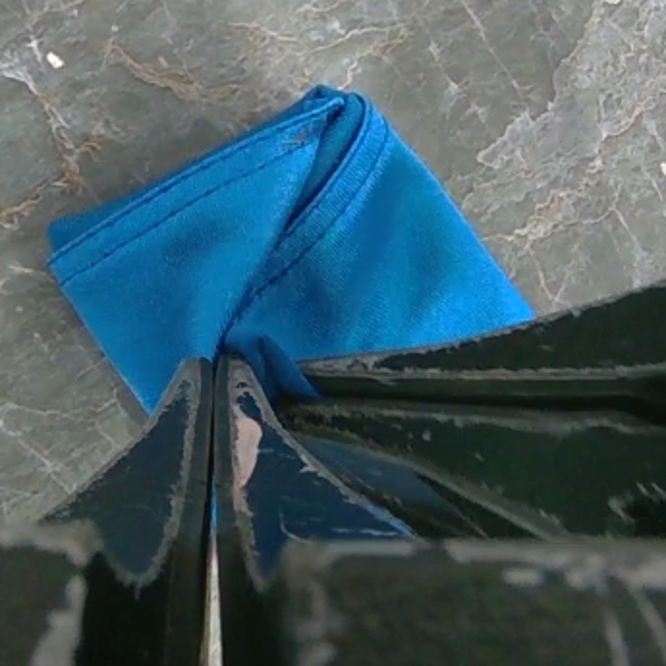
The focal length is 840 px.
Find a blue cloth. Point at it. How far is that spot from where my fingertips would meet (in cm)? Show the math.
Where the fingertips would meet: at (214, 380), depth ≈ 14.9 cm
Blue cloth: at (294, 253), depth ≈ 17.0 cm
Forward = object depth - fingertip depth = 17.0 - 14.9 = 2.1 cm
Right of the fingertips ≈ 1.6 cm
Down from the fingertips ≈ -2.3 cm
Distance = sqrt(forward^2 + right^2 + down^2) = sqrt(2.1^2 + 1.6^2 + (-2.3)^2) = 3.5 cm
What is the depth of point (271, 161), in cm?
16.7
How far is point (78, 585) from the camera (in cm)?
3.3
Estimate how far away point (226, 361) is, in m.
0.144
